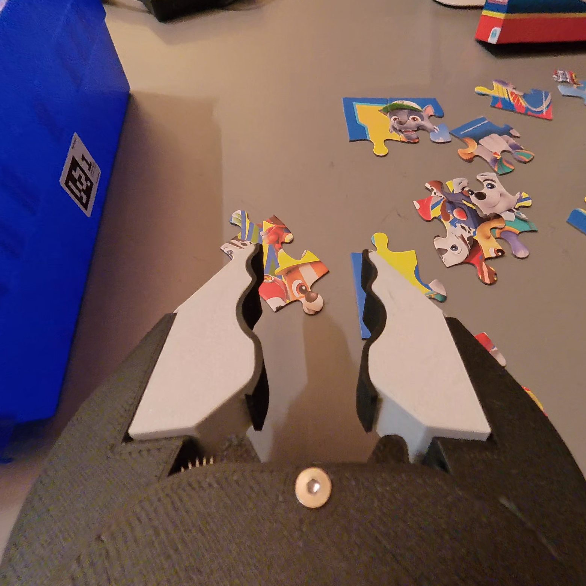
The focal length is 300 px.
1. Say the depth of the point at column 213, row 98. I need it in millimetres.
266 mm
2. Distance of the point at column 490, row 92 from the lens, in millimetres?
267 mm
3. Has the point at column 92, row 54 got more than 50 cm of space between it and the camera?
nope
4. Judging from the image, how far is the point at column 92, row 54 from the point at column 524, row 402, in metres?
0.292 m
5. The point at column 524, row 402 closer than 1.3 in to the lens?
nope
